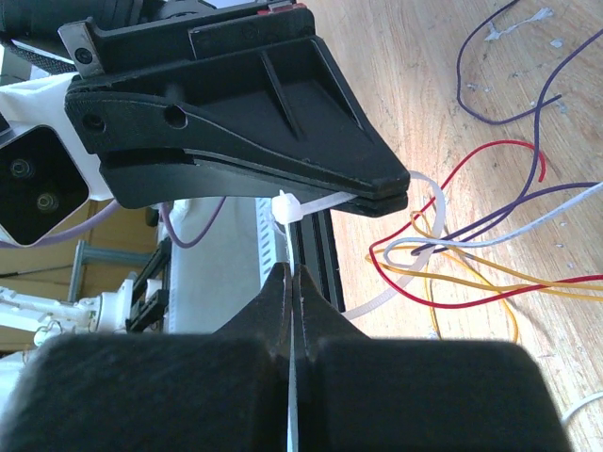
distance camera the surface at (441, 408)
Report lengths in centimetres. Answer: 3.0 cm
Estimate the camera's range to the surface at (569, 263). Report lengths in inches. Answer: 7.1 in
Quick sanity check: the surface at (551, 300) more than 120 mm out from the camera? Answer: yes
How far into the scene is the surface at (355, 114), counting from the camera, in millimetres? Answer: 124 mm
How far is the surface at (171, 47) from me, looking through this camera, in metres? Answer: 0.141 m
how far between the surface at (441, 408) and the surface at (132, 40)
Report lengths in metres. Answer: 0.157 m
